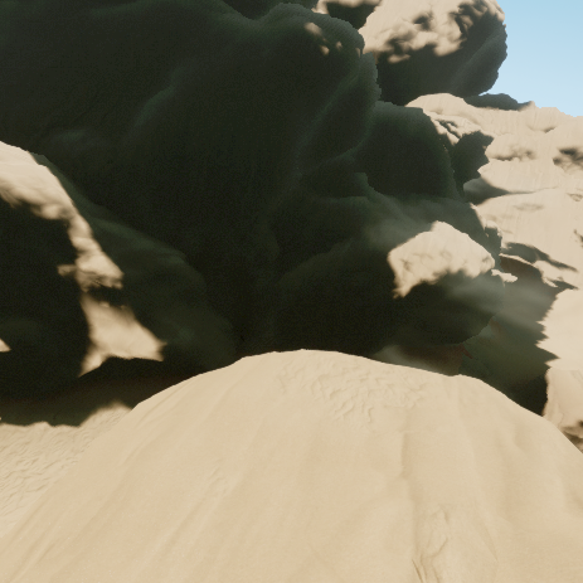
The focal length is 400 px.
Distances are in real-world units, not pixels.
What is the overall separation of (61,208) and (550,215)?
65678mm

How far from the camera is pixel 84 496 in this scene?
7827 mm

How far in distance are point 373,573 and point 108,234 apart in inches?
1037

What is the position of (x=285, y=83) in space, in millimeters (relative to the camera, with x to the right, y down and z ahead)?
(-428, -15699, 29339)

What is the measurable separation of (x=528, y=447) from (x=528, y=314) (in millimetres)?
51551

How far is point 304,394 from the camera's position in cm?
838

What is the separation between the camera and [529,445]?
6.82 metres

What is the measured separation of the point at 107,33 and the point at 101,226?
20.2 m

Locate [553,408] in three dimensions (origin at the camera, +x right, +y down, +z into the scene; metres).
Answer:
(17.91, 7.90, 27.22)

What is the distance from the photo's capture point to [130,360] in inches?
953

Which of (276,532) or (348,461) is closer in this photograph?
(276,532)

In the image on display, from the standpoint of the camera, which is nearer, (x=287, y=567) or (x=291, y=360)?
(x=287, y=567)

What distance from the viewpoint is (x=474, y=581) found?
4.23m

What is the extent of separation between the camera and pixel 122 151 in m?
31.2

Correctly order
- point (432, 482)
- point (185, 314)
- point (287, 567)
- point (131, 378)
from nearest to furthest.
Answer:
point (287, 567) → point (432, 482) → point (131, 378) → point (185, 314)

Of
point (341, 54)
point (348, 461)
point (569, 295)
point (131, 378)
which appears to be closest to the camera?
point (348, 461)

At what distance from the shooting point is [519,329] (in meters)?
46.8

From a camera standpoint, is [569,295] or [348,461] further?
[569,295]

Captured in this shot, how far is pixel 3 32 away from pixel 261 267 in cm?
2835

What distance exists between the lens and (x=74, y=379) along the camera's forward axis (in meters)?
22.3

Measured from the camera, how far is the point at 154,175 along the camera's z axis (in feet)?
102

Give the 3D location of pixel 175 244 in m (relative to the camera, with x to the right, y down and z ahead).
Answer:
(-8.83, -3.70, 31.29)

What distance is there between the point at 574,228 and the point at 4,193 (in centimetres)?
6623
